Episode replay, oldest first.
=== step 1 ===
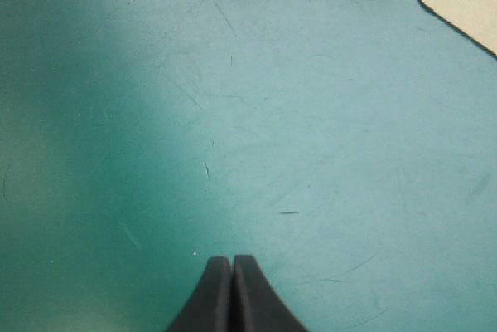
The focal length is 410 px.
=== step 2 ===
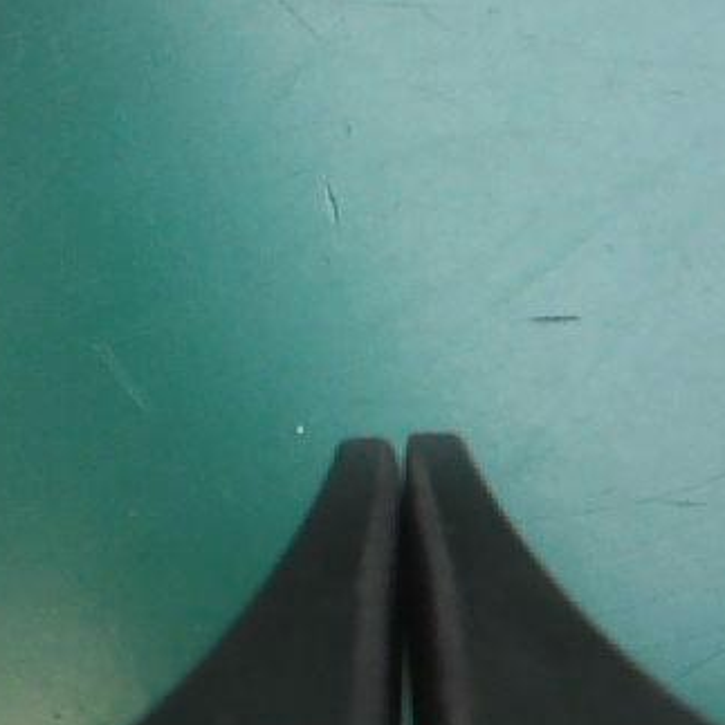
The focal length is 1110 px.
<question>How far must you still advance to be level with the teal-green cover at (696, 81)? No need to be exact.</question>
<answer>~12 cm</answer>
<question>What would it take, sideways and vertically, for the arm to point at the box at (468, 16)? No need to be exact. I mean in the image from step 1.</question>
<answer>14 cm to the right / 8 cm up</answer>
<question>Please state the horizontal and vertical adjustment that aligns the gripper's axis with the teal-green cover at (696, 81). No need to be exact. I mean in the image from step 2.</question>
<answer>6 cm to the right / 2 cm up</answer>
